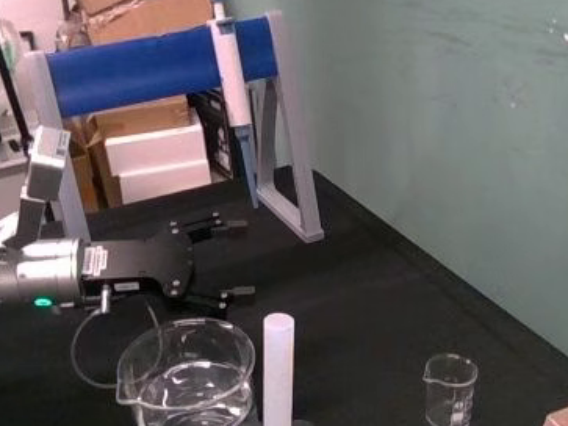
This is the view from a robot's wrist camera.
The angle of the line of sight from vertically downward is 63°.
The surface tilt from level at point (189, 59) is 79°.
